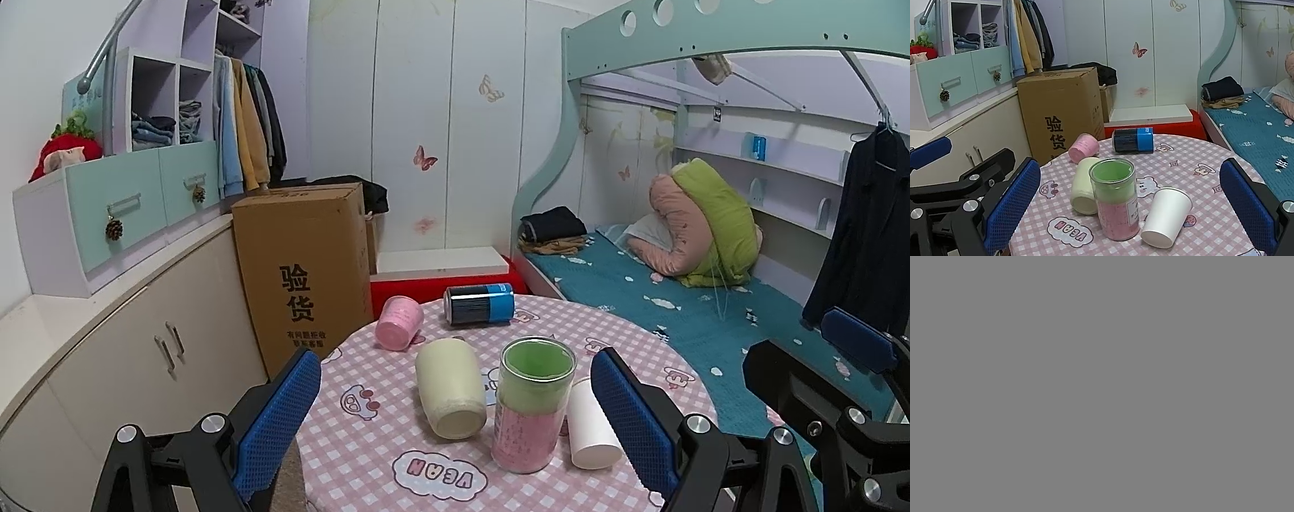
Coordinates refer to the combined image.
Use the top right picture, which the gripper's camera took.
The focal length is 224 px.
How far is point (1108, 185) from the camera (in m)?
0.292
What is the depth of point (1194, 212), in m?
0.370
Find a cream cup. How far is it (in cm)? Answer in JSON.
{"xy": [1084, 191], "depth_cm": 37.2}
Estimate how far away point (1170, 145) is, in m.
0.643
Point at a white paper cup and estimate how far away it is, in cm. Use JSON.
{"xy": [1167, 218], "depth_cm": 30.3}
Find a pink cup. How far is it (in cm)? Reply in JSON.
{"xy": [1084, 148], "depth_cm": 57.0}
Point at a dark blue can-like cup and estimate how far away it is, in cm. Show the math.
Position in the image: (1133, 140)
Endpoints: (1112, 142), (1154, 140)
Span in pixels = √((1154 - 1112)² + (142 - 140)²) = 42 px
True span ≈ 11.1 cm
Depth = focal length × true span / span in pixels = 224 × 11.1 / 42 = 59.2 cm
